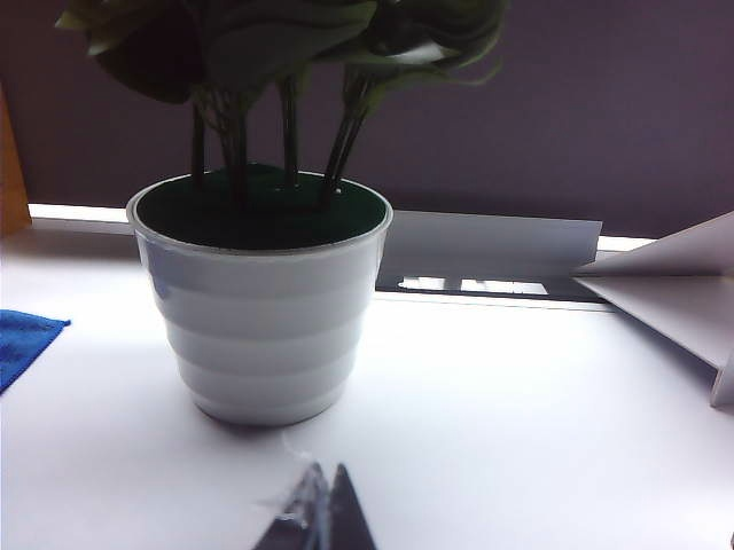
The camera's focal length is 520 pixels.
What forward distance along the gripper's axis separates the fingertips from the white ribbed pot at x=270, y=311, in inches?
approximately 7.0 inches
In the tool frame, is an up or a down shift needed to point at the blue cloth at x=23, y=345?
down
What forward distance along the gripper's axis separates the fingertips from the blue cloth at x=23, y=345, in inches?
approximately 10.2 inches
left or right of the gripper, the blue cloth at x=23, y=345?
left
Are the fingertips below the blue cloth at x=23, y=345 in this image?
yes
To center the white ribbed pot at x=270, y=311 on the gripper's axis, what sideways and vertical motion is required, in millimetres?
left: 51 millimetres, down: 77 millimetres
